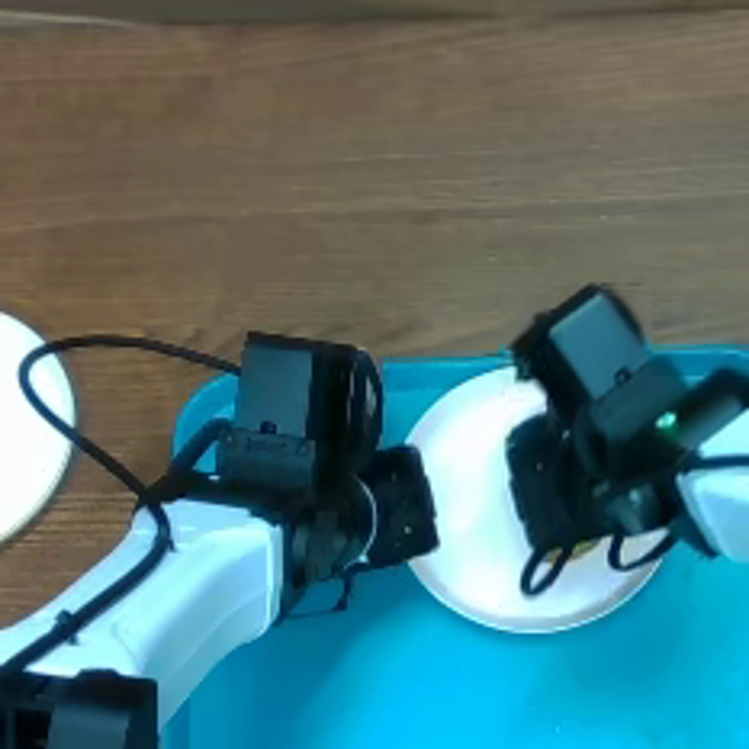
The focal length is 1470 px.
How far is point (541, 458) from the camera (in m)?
0.841
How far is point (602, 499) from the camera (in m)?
0.802
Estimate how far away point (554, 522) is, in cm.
84.0
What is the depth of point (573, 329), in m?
0.724
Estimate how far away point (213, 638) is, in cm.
60.2
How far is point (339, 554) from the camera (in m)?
0.794
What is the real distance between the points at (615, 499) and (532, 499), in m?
0.139
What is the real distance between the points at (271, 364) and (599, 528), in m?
0.222
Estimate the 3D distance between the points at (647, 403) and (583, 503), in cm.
10.5
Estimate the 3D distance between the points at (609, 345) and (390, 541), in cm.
19.4
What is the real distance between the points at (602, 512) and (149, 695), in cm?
37.4
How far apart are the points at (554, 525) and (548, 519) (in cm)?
0.5
